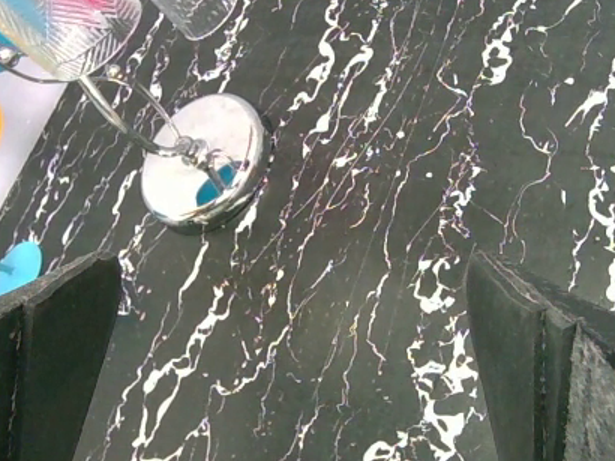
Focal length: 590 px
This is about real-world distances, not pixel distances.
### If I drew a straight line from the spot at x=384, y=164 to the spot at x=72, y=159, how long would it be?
About 40.9 centimetres apart.

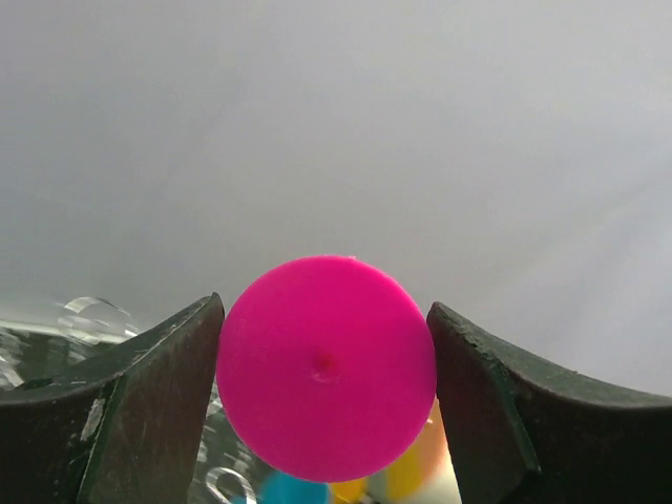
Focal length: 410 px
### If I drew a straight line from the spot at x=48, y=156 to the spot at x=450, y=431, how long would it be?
About 54.0 centimetres apart.

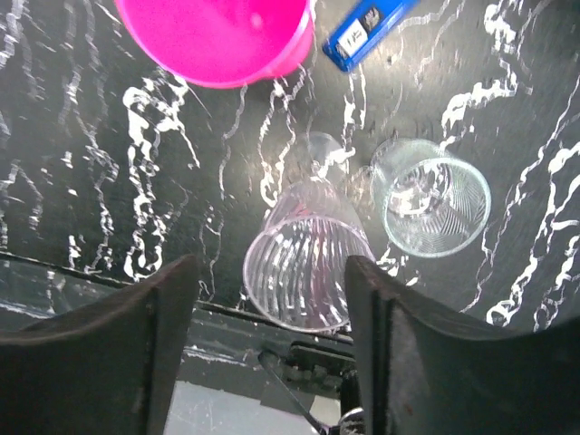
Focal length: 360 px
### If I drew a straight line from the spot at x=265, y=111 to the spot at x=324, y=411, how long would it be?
About 37.2 centimetres apart.

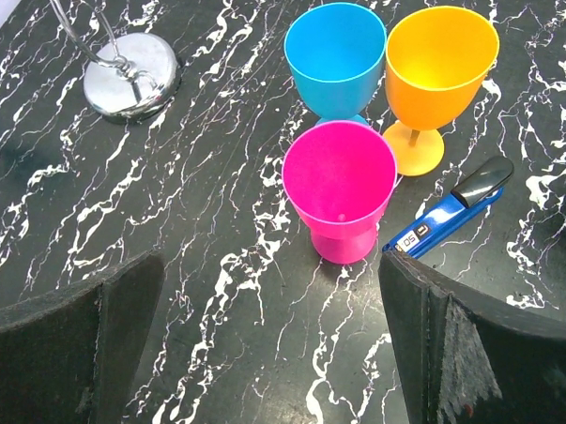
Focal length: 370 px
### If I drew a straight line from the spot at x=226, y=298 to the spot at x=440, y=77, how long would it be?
About 32.0 centimetres apart.

